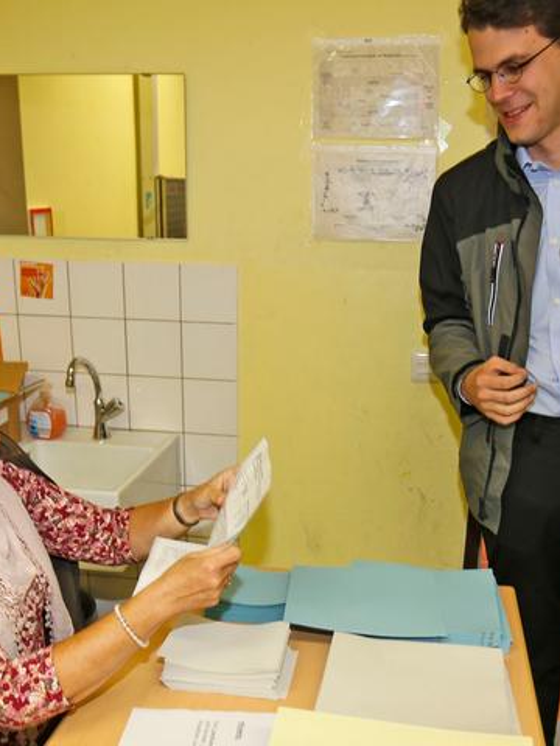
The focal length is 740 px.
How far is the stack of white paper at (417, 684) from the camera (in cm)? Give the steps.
Opposite edges: (321, 678), (513, 696)
Physical span ≈ 28.1 cm
Span in pixels = √((513 - 321)² + (696 - 678)²) = 193 px
Distance = focal length · physical span / span in pixels = 740 · 28.1 / 193 = 107.7 cm
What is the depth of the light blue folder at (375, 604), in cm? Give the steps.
Opposite edges: (286, 595), (442, 609)
Physical span ≈ 27.4 cm
Span in pixels = √((442 - 286)² + (609 - 595)²) = 157 px
Distance = focal length · physical span / span in pixels = 740 · 27.4 / 157 = 129.1 cm
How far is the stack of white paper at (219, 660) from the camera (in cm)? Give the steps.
Opposite edges: (158, 656), (296, 658)
Physical span ≈ 21.4 cm
Span in pixels = √((296 - 158)² + (658 - 656)²) = 138 px
Distance = focal length · physical span / span in pixels = 740 · 21.4 / 138 = 114.8 cm
